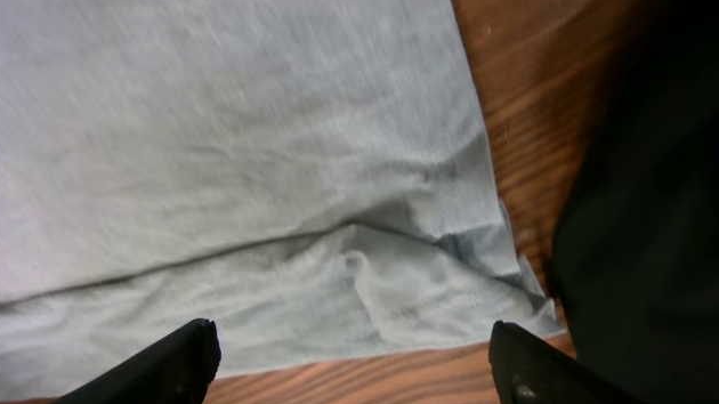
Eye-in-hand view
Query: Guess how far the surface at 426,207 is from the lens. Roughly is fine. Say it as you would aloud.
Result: sixteen centimetres
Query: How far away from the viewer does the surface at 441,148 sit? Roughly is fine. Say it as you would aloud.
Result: fifteen centimetres
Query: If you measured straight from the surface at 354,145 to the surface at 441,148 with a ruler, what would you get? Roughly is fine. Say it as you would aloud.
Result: four centimetres
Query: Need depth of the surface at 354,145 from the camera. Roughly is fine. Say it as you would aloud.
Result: fifteen centimetres
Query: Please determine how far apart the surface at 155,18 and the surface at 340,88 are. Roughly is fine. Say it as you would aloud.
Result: eight centimetres
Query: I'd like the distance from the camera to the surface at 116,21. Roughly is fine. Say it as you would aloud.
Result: fifteen centimetres
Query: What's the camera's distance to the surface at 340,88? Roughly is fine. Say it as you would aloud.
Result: fourteen centimetres
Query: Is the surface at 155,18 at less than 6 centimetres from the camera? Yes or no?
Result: no
